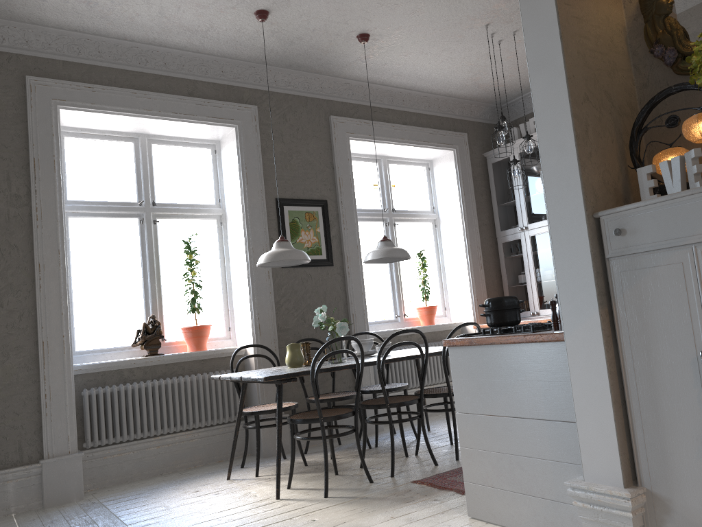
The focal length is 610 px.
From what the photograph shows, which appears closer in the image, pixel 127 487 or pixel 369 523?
pixel 369 523

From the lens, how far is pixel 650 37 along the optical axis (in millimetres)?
2506

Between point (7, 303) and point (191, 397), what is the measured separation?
1498 millimetres

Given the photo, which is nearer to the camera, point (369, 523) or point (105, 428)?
point (369, 523)

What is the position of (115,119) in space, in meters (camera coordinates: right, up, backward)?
(-2.04, 1.13, -4.73)

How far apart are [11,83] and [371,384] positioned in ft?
12.2

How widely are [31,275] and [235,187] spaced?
1732 mm

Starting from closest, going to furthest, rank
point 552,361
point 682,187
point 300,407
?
point 682,187
point 552,361
point 300,407

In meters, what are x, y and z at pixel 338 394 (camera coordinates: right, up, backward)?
(-0.31, -1.06, -4.91)

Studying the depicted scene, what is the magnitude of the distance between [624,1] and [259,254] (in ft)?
11.2

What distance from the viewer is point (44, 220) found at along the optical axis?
4.25 m

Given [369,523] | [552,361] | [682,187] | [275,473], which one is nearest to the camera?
[682,187]

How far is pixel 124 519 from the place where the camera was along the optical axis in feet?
11.6

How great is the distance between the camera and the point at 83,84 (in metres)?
4.52

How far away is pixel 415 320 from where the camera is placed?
21.3ft

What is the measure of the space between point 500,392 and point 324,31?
10.9 ft

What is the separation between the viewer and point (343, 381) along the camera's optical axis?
17.9ft

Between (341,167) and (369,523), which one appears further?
(341,167)

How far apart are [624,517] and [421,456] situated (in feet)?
7.59

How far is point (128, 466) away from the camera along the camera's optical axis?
4.54 metres

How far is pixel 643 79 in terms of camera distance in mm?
2556

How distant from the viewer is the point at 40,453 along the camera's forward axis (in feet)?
13.3

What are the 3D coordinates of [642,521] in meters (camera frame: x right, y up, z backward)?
(0.94, -0.92, -2.15)
